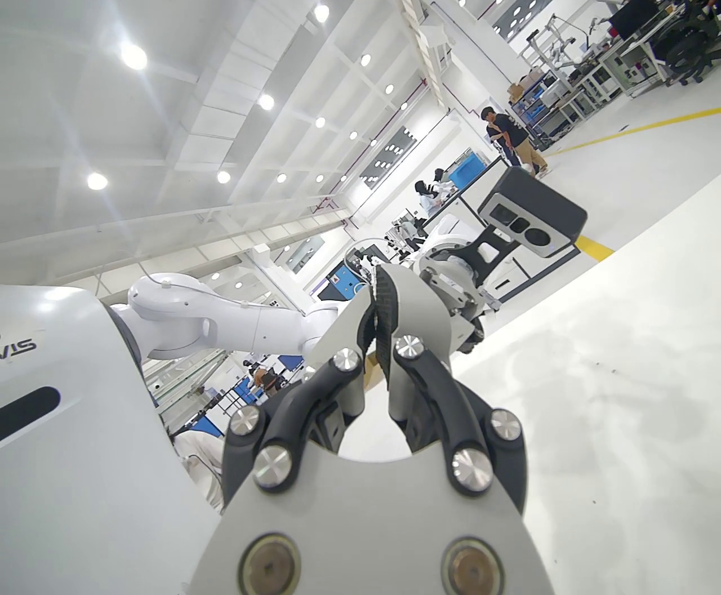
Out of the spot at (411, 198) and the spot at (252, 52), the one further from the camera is the spot at (411, 198).
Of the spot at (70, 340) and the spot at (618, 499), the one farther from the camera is the spot at (70, 340).
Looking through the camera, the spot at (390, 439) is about 520 millimeters away.
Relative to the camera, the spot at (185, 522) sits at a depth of 274 millimeters.
